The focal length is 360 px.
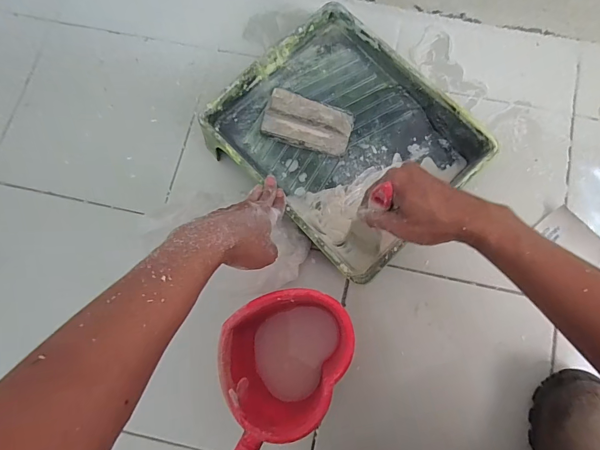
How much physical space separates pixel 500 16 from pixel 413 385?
591mm

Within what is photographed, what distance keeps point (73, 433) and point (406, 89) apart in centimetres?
54.6

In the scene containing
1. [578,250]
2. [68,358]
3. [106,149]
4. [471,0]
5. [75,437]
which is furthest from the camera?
[106,149]

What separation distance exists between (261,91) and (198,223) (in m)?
0.31

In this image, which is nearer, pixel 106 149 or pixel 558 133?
pixel 558 133

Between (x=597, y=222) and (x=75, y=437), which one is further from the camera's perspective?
(x=597, y=222)

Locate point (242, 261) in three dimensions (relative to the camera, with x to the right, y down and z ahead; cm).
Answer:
(-5.2, 3.4, 34.7)

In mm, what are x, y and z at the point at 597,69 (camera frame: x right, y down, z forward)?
(483, -254, 540)

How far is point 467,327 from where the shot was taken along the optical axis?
1.636 ft

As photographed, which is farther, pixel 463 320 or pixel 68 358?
pixel 463 320

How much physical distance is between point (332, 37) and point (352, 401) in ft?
1.79

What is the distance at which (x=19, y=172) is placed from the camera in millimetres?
630

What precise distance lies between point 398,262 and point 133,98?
514 mm

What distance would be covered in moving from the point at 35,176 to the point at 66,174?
5.3 centimetres

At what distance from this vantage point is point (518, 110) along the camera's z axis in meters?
0.55

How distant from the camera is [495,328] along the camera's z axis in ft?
1.61

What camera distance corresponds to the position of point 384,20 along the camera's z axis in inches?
23.67

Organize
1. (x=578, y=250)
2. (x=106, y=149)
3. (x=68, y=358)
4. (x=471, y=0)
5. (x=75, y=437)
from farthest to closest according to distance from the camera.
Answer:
(x=106, y=149), (x=471, y=0), (x=578, y=250), (x=68, y=358), (x=75, y=437)

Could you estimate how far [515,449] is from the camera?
1.512 feet

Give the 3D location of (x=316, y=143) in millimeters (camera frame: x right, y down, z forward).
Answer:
(27, -121, 532)

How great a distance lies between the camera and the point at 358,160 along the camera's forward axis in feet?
1.76

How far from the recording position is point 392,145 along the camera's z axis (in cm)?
54.3

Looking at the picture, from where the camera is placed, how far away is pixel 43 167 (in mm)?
630
